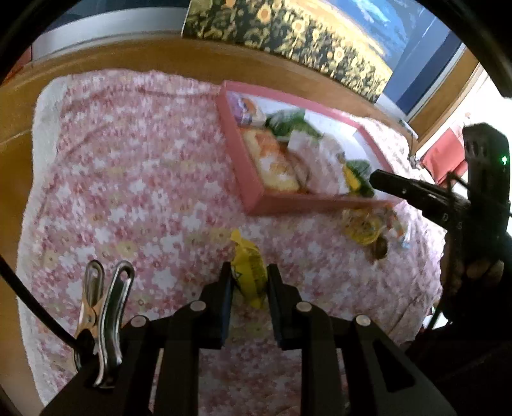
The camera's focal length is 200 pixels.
| physical length of the yellow snack packet @ x=249, y=270 | 5.0 cm |
| the red box camera depth | 13.5 cm |
| object width the yellow snack packet @ x=249, y=270 | 1.8 cm |
| distance from the red box @ x=260, y=201 to the flowered cloth @ x=139, y=184 | 8.8 cm |
